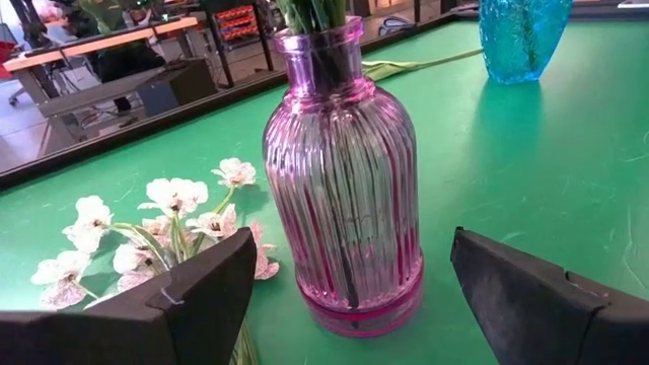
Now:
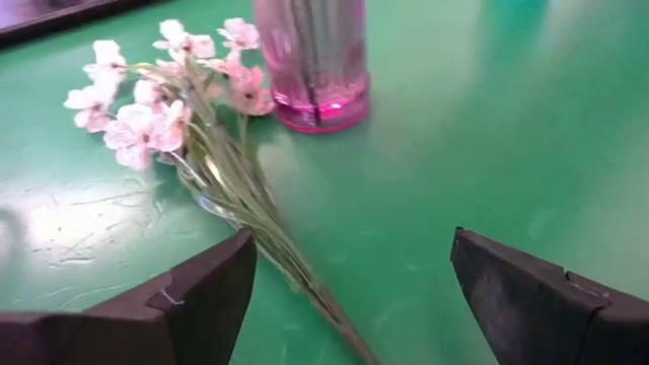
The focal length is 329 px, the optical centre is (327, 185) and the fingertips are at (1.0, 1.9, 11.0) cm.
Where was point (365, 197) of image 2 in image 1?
out of view
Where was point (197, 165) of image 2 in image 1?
out of view
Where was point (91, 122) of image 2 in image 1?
[61, 295]
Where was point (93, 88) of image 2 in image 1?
[69, 254]
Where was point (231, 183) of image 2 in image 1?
out of view
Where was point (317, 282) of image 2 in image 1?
out of view
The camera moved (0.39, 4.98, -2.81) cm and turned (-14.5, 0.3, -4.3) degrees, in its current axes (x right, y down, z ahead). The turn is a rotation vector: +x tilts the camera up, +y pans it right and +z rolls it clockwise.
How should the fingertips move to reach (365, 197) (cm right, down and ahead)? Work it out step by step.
Match in image 1: out of view, so can't triangulate
Depth ≈ 16.9 cm
Right of the camera = (x − centre x) × depth ÷ focal length = (365 − 327) × 16.9 ÷ 329 = 2.0 cm
Down from the camera = (y − centre y) × depth ÷ focal length = (197 − 185) × 16.9 ÷ 329 = 0.6 cm
Offset = (right, down, depth) − fingertips = (2.0, 0.6, 16.9) − (1.0, 1.9, 11.0) = (1.0, -1.3, 5.9) cm
Between the fingers? no
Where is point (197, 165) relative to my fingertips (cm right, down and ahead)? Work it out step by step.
Match in image 1: out of view, so can't triangulate
Depth ≈ 17.5 cm
Right of the camera = (x − centre x) × depth ÷ focal length = (197 − 327) × 17.5 ÷ 329 = -6.9 cm
Down from the camera = (y − centre y) × depth ÷ focal length = (165 − 185) × 17.5 ÷ 329 = -1.1 cm
Offset = (right, down, depth) − fingertips = (-6.9, -1.1, 17.5) − (1.0, 1.9, 11.0) = (-7.9, -3.0, 6.5) cm
Between the fingers? no
